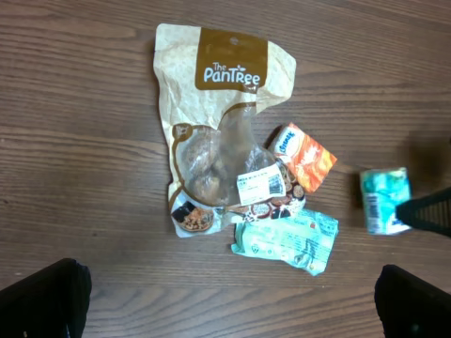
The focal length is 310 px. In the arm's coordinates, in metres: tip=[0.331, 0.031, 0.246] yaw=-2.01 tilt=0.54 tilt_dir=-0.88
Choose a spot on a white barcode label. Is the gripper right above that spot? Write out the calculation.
White barcode label: pixel (260, 184)
Where the gripper would land: (172, 207)
Offset right in the image ≈ 0.085 m
Offset up in the image ≈ 0.026 m
Image right, in the arm's axes = (cos(yaw), sin(yaw)) = (cos(-2.01), sin(-2.01)) = (-0.425, -0.905)
Image up, in the arm's axes = (-sin(yaw), cos(yaw)) = (0.905, -0.425)
Move = offset right × image right + offset up × image up = 0.085 × (-0.425, -0.905) + 0.026 × (0.905, -0.425) = (-0.013, -0.088) m
New position = tip + move = (0.331, 0.031) + (-0.013, -0.088) = (0.318, -0.057) m
Distance to move = √((-0.013)² + (-0.088)²) = 0.089 m
Lined up (within 0.02 m)? 0.089 ≥ 0.02, so no
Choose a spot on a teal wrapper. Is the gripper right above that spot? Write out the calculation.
Teal wrapper: pixel (385, 184)
Where the gripper would land: (172, 207)
Offset right in the image ≈ 0.239 m
Offset up in the image ≈ 0.027 m
Image right, in the arm's axes = (cos(yaw), sin(yaw)) = (cos(-2.01), sin(-2.01)) = (-0.425, -0.905)
Image up, in the arm's axes = (-sin(yaw), cos(yaw)) = (0.905, -0.425)
Move = offset right × image right + offset up × image up = 0.239 × (-0.425, -0.905) + 0.027 × (0.905, -0.425) = (-0.077, -0.228) m
New position = tip + move = (0.331, 0.031) + (-0.077, -0.228) = (0.254, -0.197) m
Distance to move = √((-0.077)² + (-0.228)²) = 0.241 m
Lined up (within 0.02 m)? 0.241 ≥ 0.02, so no
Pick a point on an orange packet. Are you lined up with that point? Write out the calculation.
Orange packet: pixel (308, 160)
Where the gripper would land: (172, 207)
Offset right in the image ≈ 0.153 m
Offset up in the image ≈ 0.054 m
Image right, in the arm's axes = (cos(yaw), sin(yaw)) = (cos(-2.01), sin(-2.01)) = (-0.425, -0.905)
Image up, in the arm's axes = (-sin(yaw), cos(yaw)) = (0.905, -0.425)
Move = offset right × image right + offset up × image up = 0.153 × (-0.425, -0.905) + 0.054 × (0.905, -0.425) = (-0.016, -0.161) m
New position = tip + move = (0.331, 0.031) + (-0.016, -0.161) = (0.315, -0.130) m
Distance to move = √((-0.016)² + (-0.161)²) = 0.162 m
Lined up (within 0.02 m)? 0.162 ≥ 0.02, so no
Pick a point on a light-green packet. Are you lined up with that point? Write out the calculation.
Light-green packet: pixel (291, 239)
Where the gripper would land: (172, 207)
Offset right in the image ≈ 0.132 m
Offset up in the image ≈ -0.037 m
Image right, in the arm's axes = (cos(yaw), sin(yaw)) = (cos(-2.01), sin(-2.01)) = (-0.425, -0.905)
Image up, in the arm's axes = (-sin(yaw), cos(yaw)) = (0.905, -0.425)
Move = offset right × image right + offset up × image up = 0.132 × (-0.425, -0.905) + (-0.037) × (0.905, -0.425) = (-0.090, -0.104) m
New position = tip + move = (0.331, 0.031) + (-0.090, -0.104) = (0.241, -0.073) m
Distance to move = √((-0.090)² + (-0.104)²) = 0.138 m
Lined up (within 0.02 m)? 0.138 ≥ 0.02, so no
